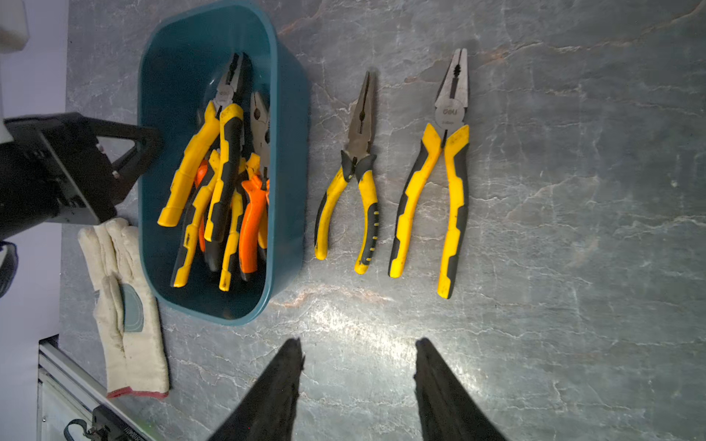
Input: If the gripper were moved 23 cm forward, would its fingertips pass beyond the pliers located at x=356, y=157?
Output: Yes
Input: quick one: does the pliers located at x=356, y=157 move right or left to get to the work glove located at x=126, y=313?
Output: left
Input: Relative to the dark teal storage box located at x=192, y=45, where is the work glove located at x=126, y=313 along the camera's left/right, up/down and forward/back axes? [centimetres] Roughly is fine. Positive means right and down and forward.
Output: -18, 29, 12
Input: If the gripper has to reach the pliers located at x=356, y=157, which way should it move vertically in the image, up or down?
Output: up
